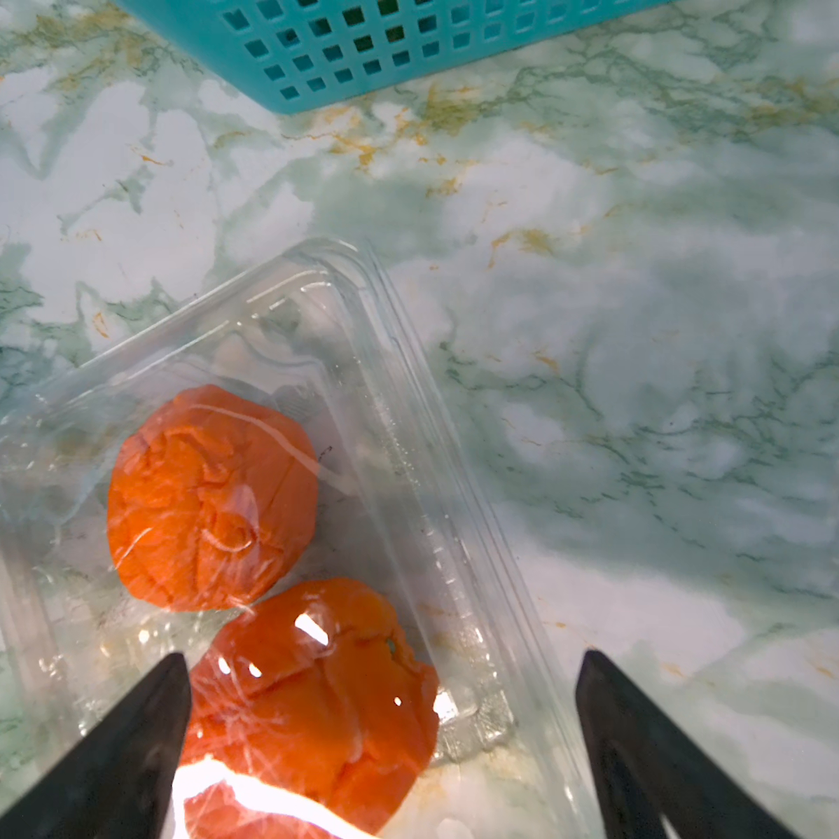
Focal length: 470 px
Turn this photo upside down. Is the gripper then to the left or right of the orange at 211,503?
Left.

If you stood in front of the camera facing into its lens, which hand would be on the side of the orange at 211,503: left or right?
Right.

